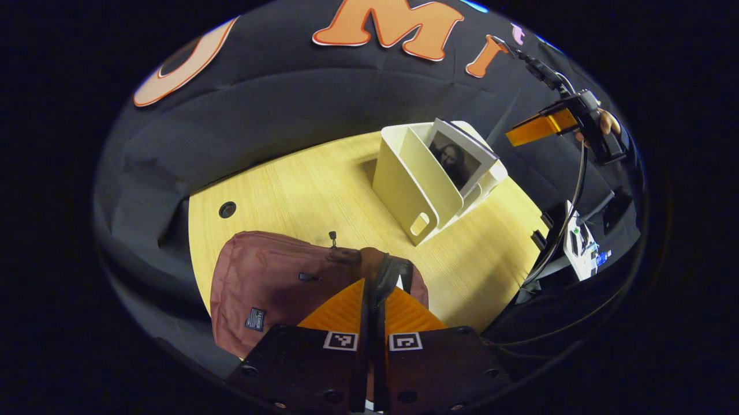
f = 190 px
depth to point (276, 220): 41.1 cm
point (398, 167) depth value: 35.4 cm
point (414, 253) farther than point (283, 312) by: 18.8 cm
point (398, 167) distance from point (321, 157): 30.0 cm
